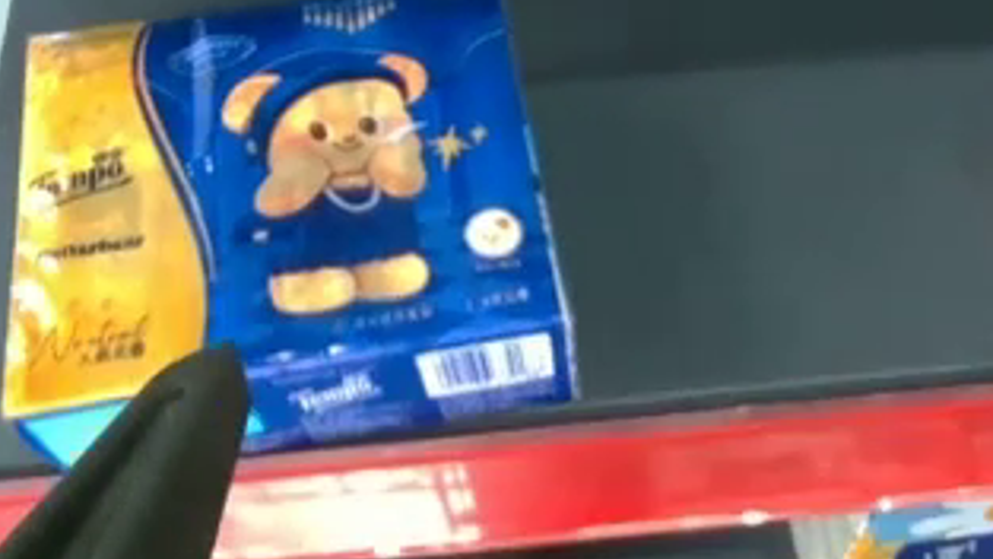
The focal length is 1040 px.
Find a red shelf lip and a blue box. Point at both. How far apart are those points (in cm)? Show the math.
Red shelf lip: at (623, 478), depth ≈ 32.9 cm
Blue box: at (283, 185), depth ≈ 29.9 cm
Gap in the image plane ≈ 13.2 cm
Depth gap = 32.9 - 29.9 = 3.0 cm
Distance = √(gap in the image plane² + depth gap²) = √(13.2² + 3.0²) = 13.5 cm
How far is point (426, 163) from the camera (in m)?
0.30
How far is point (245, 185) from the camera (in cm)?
30.1
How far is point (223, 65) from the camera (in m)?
0.32
